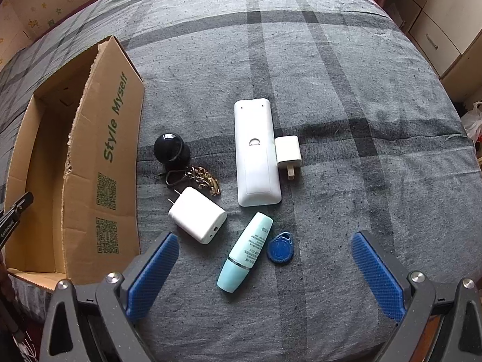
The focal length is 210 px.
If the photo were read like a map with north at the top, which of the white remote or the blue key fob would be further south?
the blue key fob
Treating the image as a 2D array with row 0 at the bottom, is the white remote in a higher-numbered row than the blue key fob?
yes
